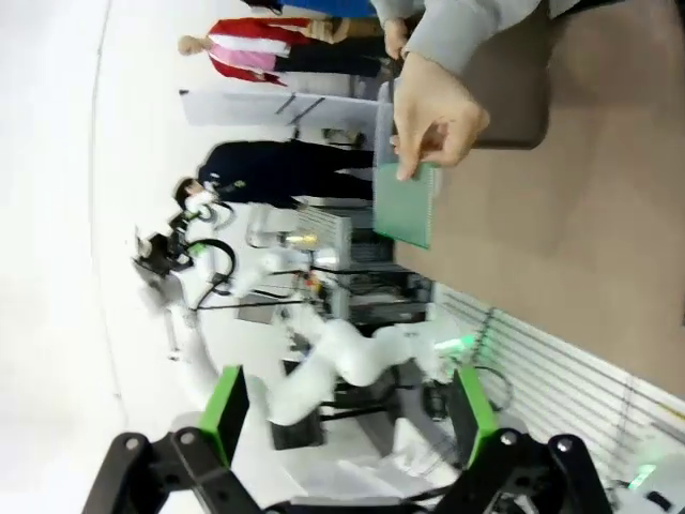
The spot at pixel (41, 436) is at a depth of 258 cm.
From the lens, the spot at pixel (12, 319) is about 257 cm away.
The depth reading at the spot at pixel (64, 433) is 275 cm.
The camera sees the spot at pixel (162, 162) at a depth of 286 cm.
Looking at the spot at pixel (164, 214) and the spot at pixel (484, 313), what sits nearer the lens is the spot at pixel (484, 313).
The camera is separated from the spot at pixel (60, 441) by 262 cm.
